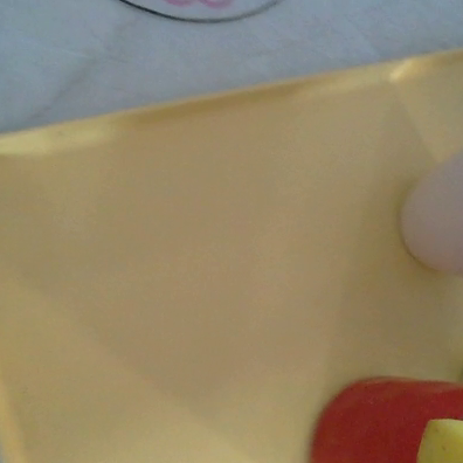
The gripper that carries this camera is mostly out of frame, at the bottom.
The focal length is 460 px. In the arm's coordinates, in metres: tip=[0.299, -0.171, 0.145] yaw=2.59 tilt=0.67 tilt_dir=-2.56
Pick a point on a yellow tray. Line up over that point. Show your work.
Yellow tray: at (174, 274)
Where the gripper would land: (102, 387)
Offset right in the image ≈ 0.034 m
Offset up in the image ≈ 0.052 m
Image right, in the arm's axes = (cos(yaw), sin(yaw)) = (cos(2.59), sin(2.59)) = (-0.852, 0.524)
Image up, in the arm's axes = (-sin(yaw), cos(yaw)) = (-0.524, -0.852)
Move = offset right * image right + offset up * image up = 0.034 * (-0.852, 0.524) + 0.052 * (-0.524, -0.852) = (-0.056, -0.026) m
New position = tip + move = (0.299, -0.171) + (-0.056, -0.026) = (0.243, -0.197) m
Length of the move = sqrt((-0.056)^2 + (-0.026)^2) = 0.062 m
Lined up before the move (within 0.02 m)? 0.062 >= 0.02, so no
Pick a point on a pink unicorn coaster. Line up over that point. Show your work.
Pink unicorn coaster: at (229, 8)
Where the gripper would land: (102, 387)
Offset right in the image ≈ 0.063 m
Offset up in the image ≈ 0.199 m
Image right, in the arm's axes = (cos(yaw), sin(yaw)) = (cos(2.59), sin(2.59)) = (-0.852, 0.524)
Image up, in the arm's axes = (-sin(yaw), cos(yaw)) = (-0.524, -0.852)
Move = offset right * image right + offset up * image up = 0.063 * (-0.852, 0.524) + 0.199 * (-0.524, -0.852) = (-0.158, -0.137) m
New position = tip + move = (0.299, -0.171) + (-0.158, -0.137) = (0.141, -0.308) m
Length of the move = sqrt((-0.158)^2 + (-0.137)^2) = 0.209 m
Lined up before the move (within 0.02 m)? 0.209 >= 0.02, so no
